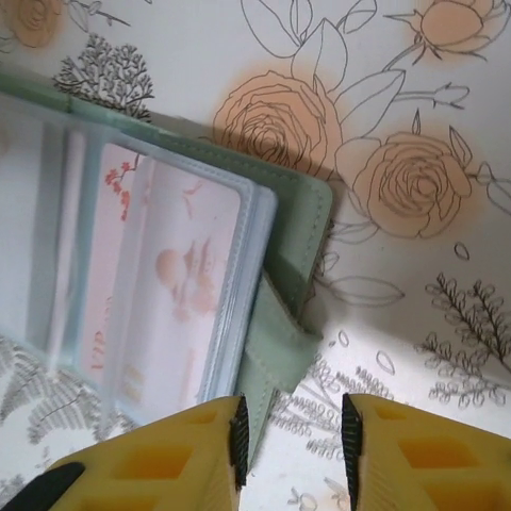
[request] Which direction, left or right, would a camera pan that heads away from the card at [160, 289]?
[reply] right
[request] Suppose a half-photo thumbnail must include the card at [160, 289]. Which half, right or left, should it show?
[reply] left
